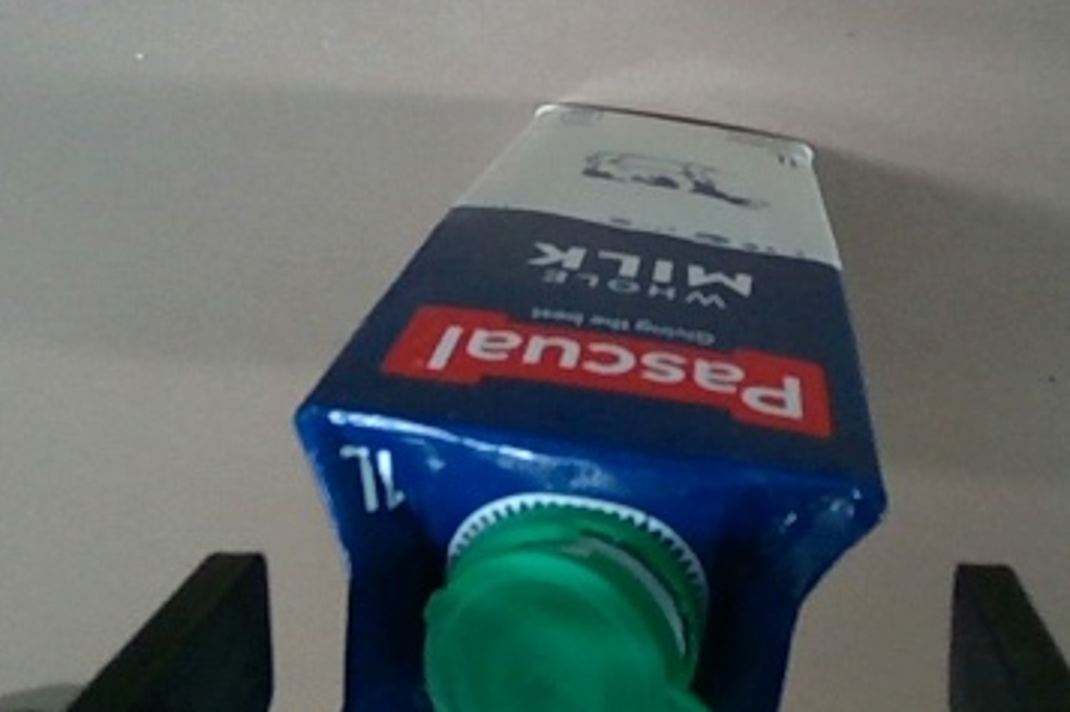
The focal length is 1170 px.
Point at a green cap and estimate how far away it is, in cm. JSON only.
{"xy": [584, 683], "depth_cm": 12.4}
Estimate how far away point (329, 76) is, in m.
0.317
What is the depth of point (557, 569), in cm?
12.2
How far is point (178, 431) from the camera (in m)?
0.346
